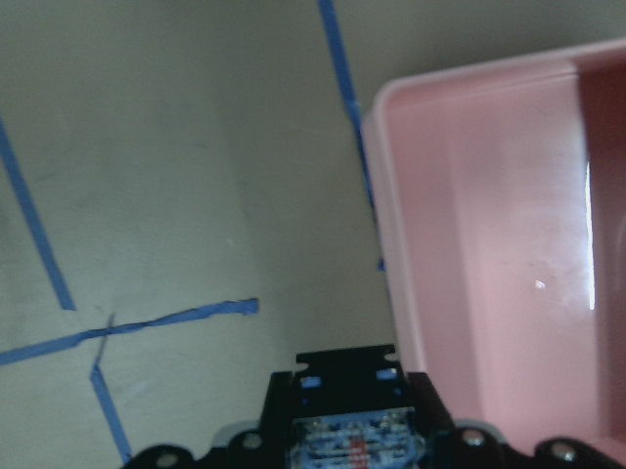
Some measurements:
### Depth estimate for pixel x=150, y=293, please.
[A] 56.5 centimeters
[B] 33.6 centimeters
B

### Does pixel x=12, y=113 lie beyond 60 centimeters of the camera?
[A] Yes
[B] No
B

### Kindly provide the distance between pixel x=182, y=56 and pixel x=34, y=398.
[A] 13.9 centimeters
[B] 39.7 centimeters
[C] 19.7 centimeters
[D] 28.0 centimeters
D

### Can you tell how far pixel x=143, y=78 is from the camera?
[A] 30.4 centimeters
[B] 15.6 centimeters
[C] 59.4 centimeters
A

